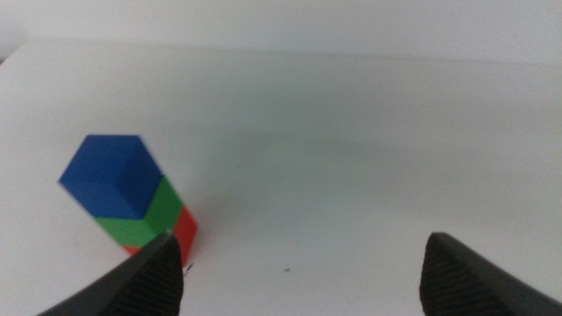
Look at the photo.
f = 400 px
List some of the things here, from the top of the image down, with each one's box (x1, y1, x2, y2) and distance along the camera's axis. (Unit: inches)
- blue cube: [59, 135, 162, 219], 11.8 in
- green cube: [95, 176, 183, 247], 14.2 in

